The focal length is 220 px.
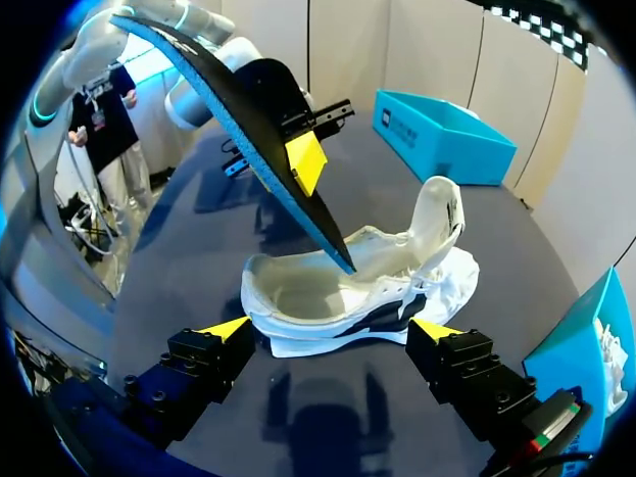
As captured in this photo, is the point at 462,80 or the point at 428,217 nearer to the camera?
the point at 428,217

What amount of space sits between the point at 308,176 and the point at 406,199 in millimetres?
330

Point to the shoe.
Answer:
[318, 299]

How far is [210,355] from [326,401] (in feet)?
0.588

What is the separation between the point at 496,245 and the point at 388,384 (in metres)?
0.331

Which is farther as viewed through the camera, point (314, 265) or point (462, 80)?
point (462, 80)

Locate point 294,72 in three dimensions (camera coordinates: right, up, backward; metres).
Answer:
(-0.190, 1.200, -1.205)

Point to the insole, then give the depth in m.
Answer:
[232, 120], 0.062 m

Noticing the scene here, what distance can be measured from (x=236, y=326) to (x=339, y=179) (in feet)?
1.280

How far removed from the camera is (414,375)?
0.631ft

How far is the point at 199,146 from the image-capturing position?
62.3 cm

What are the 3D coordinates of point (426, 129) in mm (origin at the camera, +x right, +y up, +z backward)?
(226, 236, -374)

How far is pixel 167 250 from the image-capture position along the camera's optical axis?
32.3cm

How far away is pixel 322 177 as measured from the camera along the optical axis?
0.446m

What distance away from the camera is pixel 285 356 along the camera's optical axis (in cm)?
21.6

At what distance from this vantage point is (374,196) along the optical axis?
400 mm

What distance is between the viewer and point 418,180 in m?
0.442

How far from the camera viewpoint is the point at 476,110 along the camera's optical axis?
50.89 inches

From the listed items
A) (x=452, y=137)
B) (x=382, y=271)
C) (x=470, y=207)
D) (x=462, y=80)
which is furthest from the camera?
(x=462, y=80)
